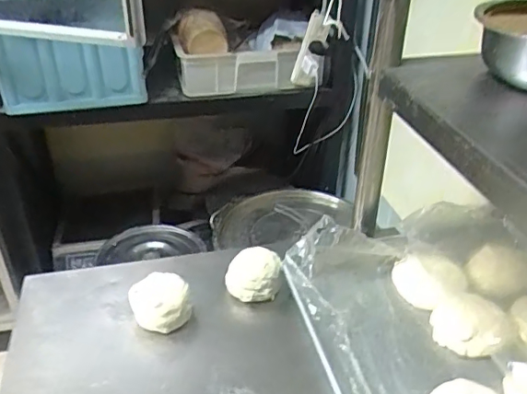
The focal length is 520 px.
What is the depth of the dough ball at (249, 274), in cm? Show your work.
Edges: (224, 275), (280, 275)
Physical size ≈ 7.8 cm
Size in the image = 280 − 224 = 56 px
Depth = focal length × physical size / size in the image = 520 × 7.8 / 56 = 72.4 cm
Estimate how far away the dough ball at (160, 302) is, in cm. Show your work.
Edges: (128, 302), (190, 302)
Physical size ≈ 8.1 cm
Size in the image = 190 − 128 = 62 px
Depth = focal length × physical size / size in the image = 520 × 8.1 / 62 = 67.9 cm
